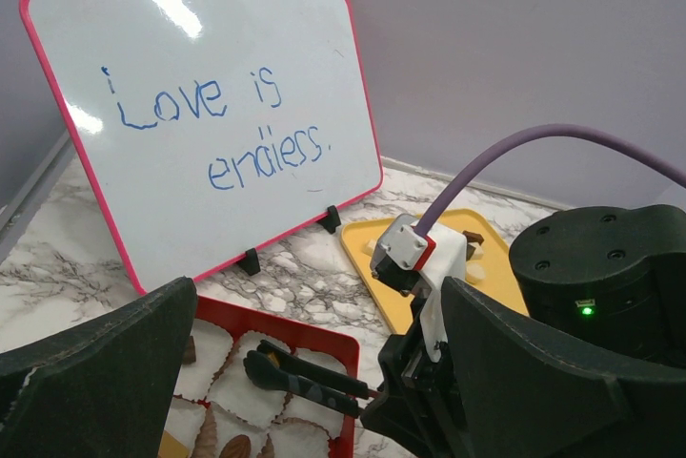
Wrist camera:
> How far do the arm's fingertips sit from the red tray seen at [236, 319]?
Roughly 29.8 centimetres.
